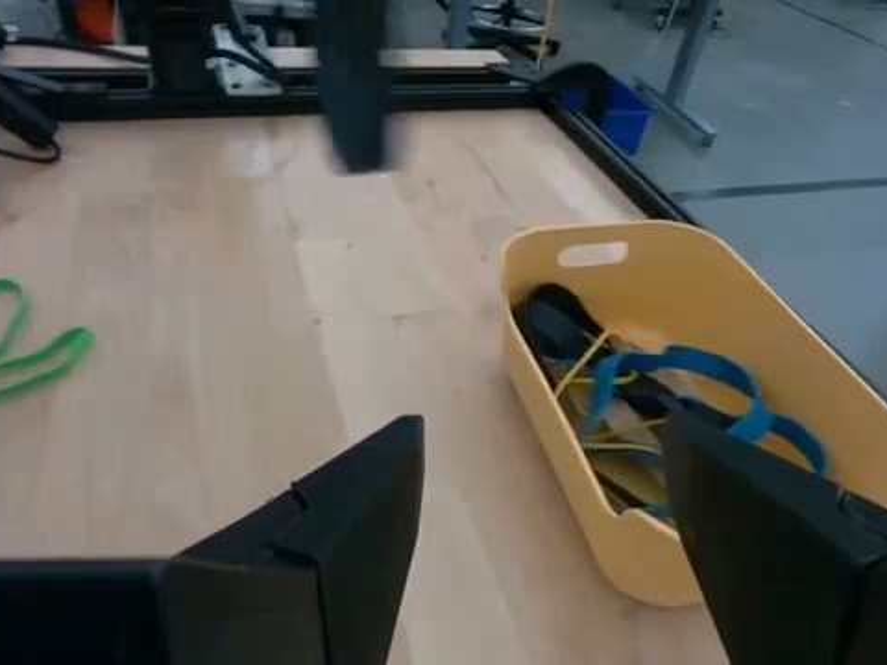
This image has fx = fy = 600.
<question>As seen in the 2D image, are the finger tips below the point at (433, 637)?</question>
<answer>No.</answer>
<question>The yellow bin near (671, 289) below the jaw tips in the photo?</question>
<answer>No.</answer>
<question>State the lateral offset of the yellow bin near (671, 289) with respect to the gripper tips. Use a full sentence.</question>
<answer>Lining my fingers up with the yellow bin near (671, 289) takes a sideways move of 0.108 m right.</answer>
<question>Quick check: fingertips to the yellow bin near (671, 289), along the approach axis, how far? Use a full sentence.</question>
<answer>The along-axis distance from the fingertips to the yellow bin near (671, 289) works out to 0.272 m.</answer>
